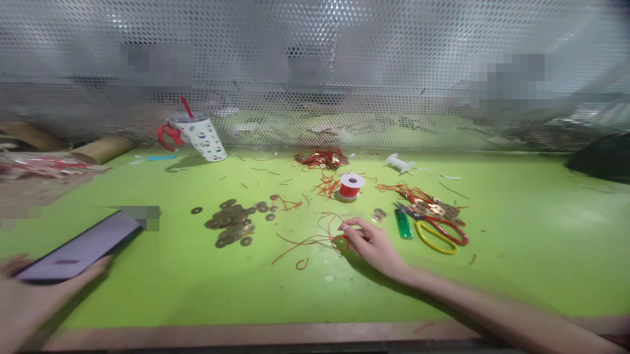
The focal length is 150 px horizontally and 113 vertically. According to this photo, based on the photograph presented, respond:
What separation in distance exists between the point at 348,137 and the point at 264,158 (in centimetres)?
40.6

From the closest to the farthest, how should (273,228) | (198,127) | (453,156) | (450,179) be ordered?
1. (273,228)
2. (198,127)
3. (450,179)
4. (453,156)

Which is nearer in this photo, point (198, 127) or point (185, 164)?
point (198, 127)

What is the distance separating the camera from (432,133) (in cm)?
85.0

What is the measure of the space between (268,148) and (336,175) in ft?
1.051

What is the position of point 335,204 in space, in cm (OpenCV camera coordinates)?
(4.5, 9.5, 39.8)

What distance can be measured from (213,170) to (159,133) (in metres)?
0.174

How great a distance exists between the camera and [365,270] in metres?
0.271

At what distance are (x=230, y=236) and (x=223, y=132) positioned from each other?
60.8cm

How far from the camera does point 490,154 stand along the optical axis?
64.2 centimetres

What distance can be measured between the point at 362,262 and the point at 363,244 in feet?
0.219

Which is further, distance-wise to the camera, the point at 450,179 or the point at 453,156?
the point at 453,156

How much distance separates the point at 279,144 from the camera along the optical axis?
0.640 meters

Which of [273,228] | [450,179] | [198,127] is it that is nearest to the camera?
[273,228]

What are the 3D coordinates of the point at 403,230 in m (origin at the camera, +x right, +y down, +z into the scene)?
(0.188, 0.156, 0.339)

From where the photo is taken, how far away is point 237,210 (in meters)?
0.369

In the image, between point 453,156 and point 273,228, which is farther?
point 453,156

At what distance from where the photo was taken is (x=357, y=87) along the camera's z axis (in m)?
0.876

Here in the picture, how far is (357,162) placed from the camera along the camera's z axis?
0.570 meters

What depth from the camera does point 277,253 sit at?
0.953ft

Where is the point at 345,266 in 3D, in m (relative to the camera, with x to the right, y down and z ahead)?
(0.050, 0.213, 0.275)

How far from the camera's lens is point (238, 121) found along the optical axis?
2.381ft

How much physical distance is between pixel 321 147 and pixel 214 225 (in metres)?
0.481
